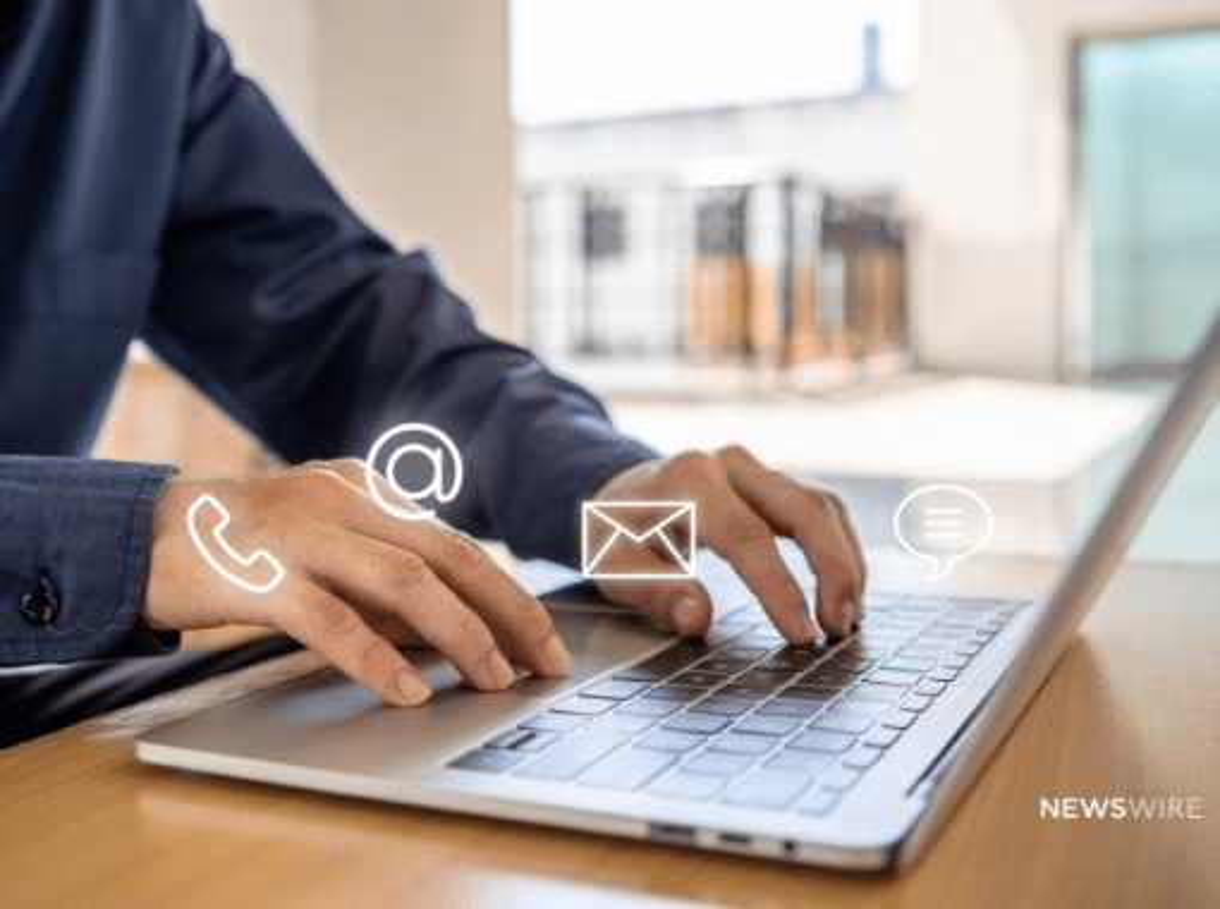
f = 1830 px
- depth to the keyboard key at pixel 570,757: 510 mm
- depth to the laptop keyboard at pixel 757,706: 556 mm
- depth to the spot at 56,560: 620 mm
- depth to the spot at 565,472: 829 mm
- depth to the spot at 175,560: 606 mm
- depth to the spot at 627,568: 707 mm
